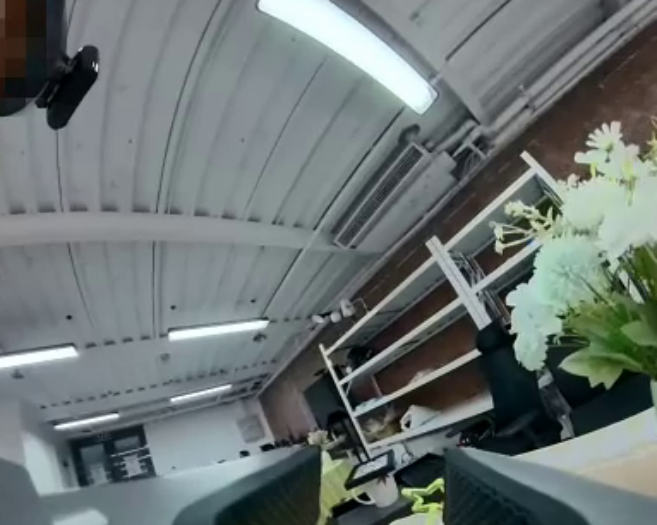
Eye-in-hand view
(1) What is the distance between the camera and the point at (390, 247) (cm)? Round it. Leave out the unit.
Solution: 310
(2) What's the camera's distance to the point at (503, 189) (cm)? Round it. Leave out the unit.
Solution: 219
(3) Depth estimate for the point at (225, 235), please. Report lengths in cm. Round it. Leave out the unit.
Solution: 222
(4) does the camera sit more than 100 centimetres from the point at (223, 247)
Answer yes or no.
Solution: Yes
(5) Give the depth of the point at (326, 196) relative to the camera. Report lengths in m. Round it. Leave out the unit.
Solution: 2.58
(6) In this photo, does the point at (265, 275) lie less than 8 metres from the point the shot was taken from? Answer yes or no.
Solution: Yes
